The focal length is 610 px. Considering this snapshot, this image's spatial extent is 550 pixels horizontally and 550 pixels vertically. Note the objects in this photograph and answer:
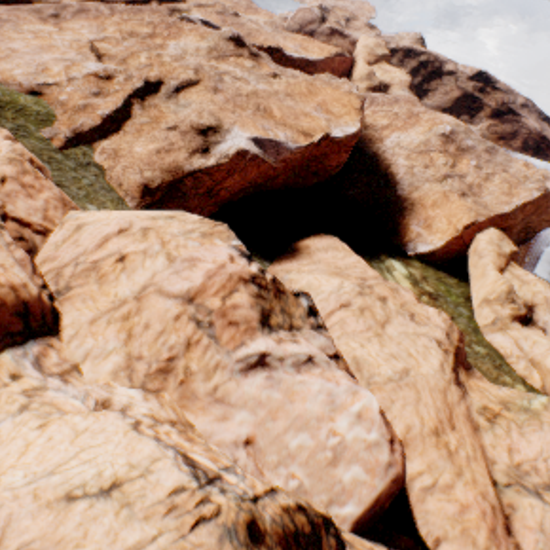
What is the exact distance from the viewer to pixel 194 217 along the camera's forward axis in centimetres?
2933

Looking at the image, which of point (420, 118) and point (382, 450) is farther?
point (420, 118)

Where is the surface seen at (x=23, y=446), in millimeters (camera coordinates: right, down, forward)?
(-6302, 4100, 16418)

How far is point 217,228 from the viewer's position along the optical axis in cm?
2853

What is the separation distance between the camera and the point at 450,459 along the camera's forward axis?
28.4m

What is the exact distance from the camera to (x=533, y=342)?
45.7 metres

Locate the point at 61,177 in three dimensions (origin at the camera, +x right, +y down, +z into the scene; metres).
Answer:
(-13.09, -6.17, 36.85)

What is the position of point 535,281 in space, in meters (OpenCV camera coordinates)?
(21.96, 0.18, 51.99)

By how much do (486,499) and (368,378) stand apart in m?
6.85

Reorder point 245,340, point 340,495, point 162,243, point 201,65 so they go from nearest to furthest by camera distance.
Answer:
point 340,495, point 245,340, point 162,243, point 201,65

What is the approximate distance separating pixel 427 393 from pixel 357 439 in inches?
366

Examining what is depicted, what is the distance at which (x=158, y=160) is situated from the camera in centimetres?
3975

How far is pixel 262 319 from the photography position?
25477 mm

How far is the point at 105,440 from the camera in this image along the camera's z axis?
16128mm

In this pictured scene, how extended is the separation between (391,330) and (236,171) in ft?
47.5

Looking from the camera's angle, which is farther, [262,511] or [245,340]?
[245,340]

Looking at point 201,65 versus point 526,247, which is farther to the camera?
point 526,247

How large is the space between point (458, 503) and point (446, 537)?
1.50m

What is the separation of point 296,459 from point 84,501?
10.1 metres

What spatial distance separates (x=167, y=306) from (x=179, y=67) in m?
31.7

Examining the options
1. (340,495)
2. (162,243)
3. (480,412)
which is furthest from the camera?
(480,412)

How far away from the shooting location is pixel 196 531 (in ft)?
44.4

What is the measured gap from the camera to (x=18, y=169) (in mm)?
30171
